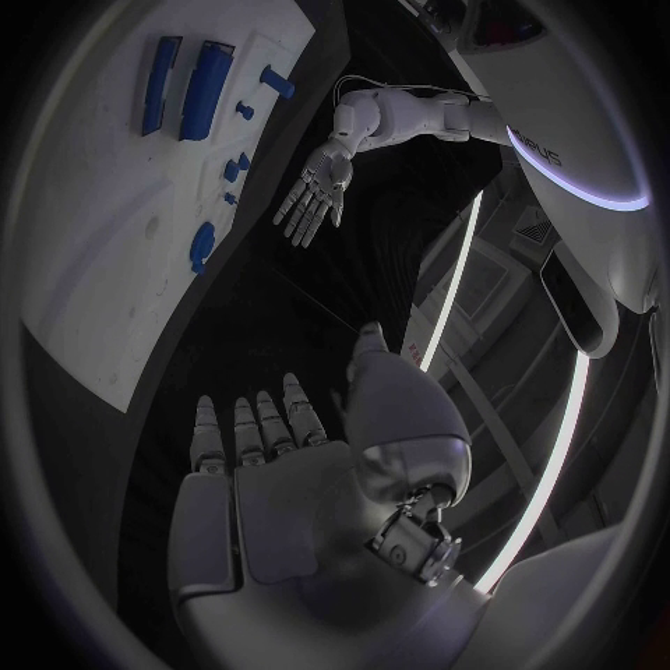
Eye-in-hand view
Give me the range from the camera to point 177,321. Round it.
0.3 metres
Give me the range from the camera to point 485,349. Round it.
1.9 metres
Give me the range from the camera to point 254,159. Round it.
0.3 metres
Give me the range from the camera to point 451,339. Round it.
2.2 metres
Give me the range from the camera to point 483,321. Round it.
1.9 metres
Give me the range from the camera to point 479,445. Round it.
1.8 metres
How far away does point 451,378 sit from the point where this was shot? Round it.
2.2 metres
